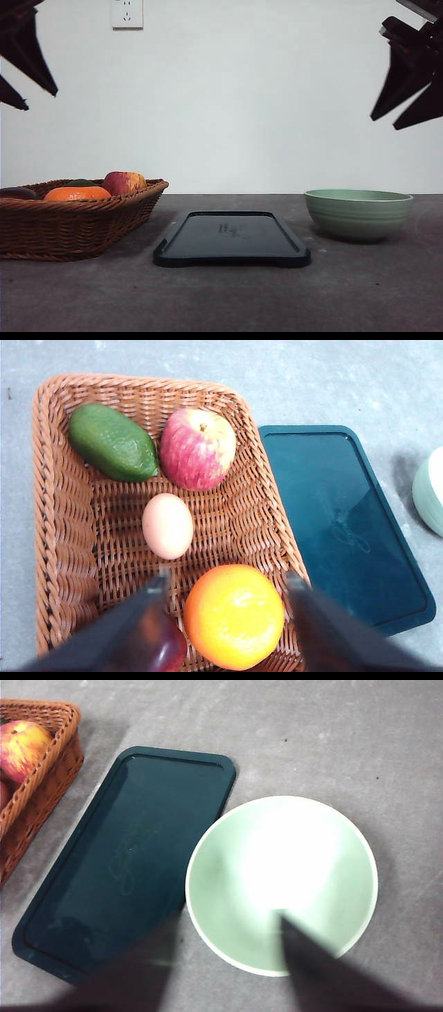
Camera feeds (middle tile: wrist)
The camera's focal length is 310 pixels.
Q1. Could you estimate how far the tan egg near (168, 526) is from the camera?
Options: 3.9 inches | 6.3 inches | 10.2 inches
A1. 10.2 inches

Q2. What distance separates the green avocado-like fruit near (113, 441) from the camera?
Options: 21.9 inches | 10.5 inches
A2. 10.5 inches

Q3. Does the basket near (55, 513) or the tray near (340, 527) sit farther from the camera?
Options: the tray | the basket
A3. the tray

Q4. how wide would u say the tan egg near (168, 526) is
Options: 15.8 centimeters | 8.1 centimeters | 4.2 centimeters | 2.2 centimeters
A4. 4.2 centimeters

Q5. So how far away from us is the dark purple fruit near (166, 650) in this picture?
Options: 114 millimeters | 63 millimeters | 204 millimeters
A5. 204 millimeters

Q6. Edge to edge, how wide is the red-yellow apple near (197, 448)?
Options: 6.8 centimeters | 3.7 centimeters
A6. 6.8 centimeters

